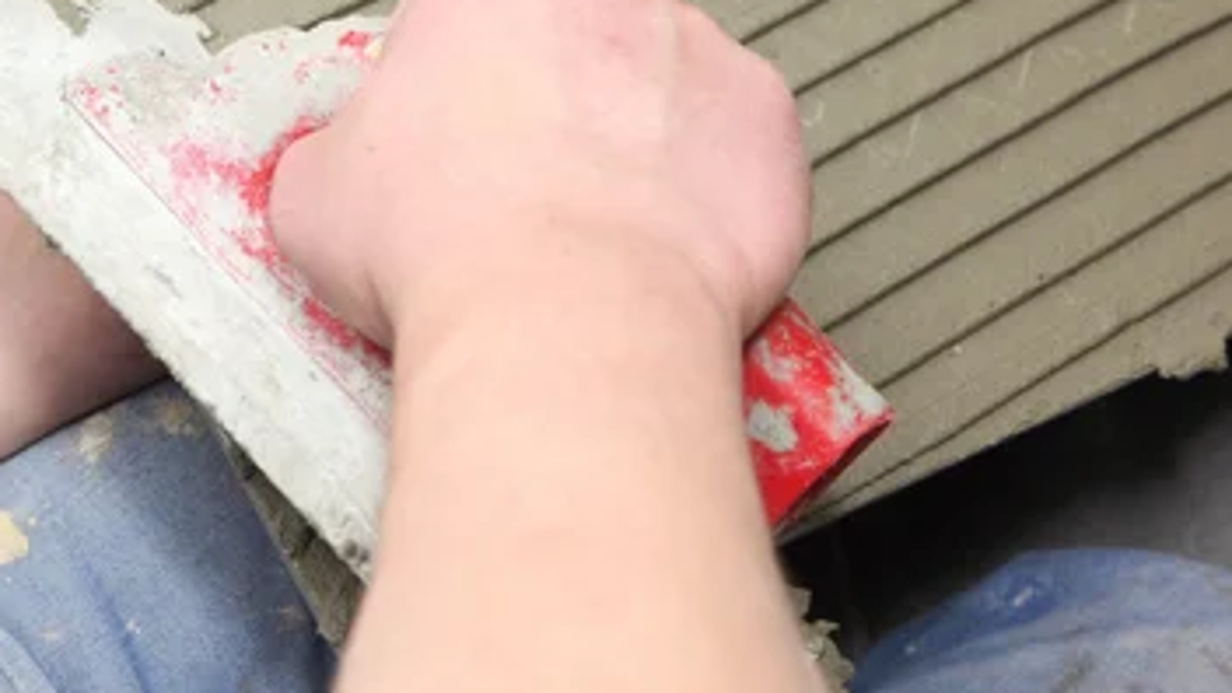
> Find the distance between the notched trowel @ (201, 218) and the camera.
about 63.9 cm
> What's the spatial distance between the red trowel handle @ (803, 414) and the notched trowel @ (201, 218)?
about 13.3 cm
